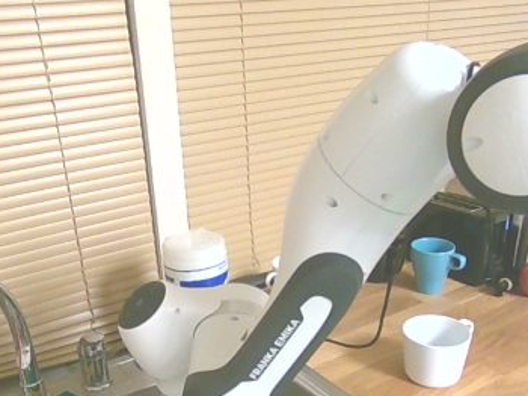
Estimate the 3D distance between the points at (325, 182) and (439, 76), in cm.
11.6
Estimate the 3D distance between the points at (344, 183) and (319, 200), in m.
0.03
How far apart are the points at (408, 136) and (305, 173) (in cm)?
9.8
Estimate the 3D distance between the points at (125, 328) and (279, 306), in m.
0.22
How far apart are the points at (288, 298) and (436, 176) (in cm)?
15.5
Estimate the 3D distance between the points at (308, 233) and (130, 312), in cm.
25.6
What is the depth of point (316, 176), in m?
0.51
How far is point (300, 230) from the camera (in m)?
0.52
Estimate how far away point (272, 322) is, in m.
0.54
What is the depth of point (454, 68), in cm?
43.9
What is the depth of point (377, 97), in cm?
45.8
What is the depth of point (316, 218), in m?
0.51
